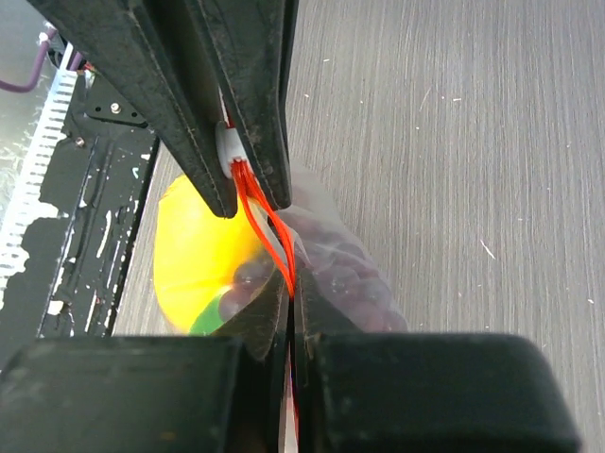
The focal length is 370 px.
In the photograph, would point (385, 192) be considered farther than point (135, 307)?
Yes

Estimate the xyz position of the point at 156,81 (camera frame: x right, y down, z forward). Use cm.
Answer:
(-2.8, -3.0, 7.3)

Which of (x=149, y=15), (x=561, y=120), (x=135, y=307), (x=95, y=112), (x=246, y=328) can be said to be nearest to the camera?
(x=149, y=15)

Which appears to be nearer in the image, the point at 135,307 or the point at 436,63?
the point at 135,307

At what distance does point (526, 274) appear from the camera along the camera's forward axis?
400 millimetres

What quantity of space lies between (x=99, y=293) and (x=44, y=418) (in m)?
0.381

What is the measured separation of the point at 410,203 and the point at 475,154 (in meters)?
0.104

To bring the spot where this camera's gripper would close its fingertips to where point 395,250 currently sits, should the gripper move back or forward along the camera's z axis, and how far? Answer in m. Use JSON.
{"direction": "forward", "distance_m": 0.247}

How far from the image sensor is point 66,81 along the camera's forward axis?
1.372ft

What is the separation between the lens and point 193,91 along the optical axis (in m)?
0.083

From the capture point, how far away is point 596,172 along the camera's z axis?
1.434 feet

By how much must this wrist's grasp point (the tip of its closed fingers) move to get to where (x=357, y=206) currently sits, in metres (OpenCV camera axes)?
(0.068, -0.045, 0.257)

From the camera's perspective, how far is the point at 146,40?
0.066 metres

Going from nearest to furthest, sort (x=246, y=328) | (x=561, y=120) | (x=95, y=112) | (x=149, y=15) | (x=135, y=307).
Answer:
(x=149, y=15) < (x=246, y=328) < (x=135, y=307) < (x=95, y=112) < (x=561, y=120)

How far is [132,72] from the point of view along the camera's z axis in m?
0.072

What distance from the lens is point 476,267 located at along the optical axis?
0.398 m

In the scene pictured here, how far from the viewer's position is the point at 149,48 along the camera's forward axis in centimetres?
6.7

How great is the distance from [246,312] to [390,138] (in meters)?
0.377

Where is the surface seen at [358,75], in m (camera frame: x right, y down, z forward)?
(0.074, -0.189, 0.448)

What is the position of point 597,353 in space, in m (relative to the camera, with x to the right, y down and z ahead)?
(0.314, 0.128, 0.384)

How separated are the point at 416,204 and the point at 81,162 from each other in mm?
367

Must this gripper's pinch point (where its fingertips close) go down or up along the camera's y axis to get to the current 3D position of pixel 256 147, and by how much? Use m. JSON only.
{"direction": "up", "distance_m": 0.038}

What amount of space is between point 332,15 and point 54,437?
1.737 ft

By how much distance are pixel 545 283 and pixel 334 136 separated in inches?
11.13

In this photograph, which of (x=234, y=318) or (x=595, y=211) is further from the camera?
(x=595, y=211)

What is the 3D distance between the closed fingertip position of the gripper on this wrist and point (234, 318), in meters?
0.059

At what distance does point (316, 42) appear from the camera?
1.495ft
